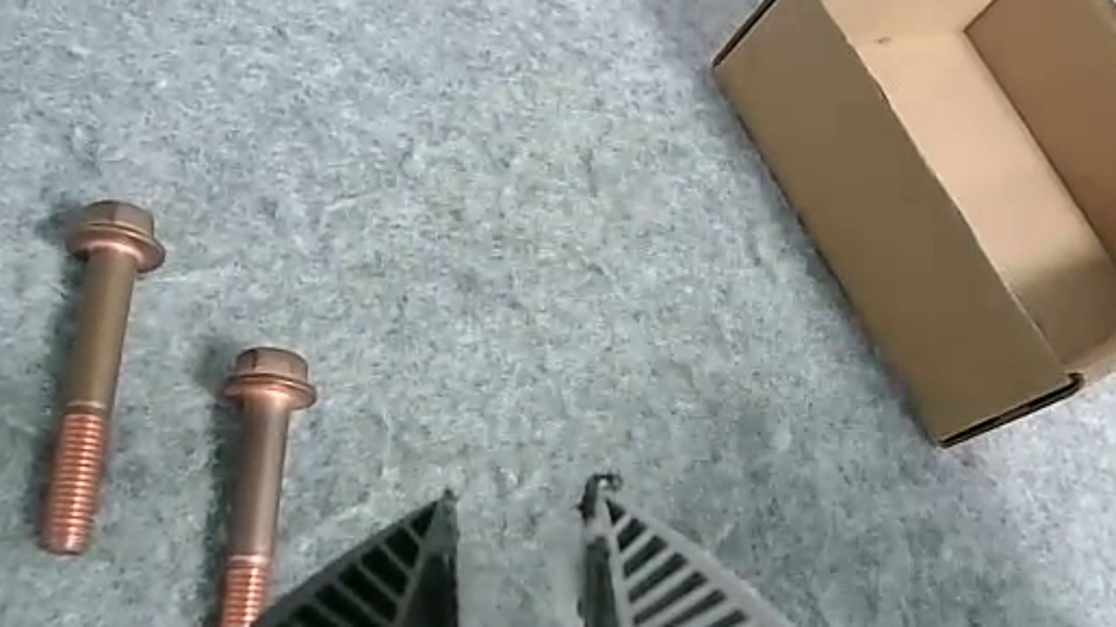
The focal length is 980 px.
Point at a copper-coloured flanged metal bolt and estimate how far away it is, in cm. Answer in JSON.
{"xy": [115, 237], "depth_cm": 21.3}
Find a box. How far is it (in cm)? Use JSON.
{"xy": [958, 113], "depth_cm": 39.2}
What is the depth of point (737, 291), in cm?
30.3
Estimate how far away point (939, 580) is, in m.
0.29
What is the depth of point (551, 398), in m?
0.26
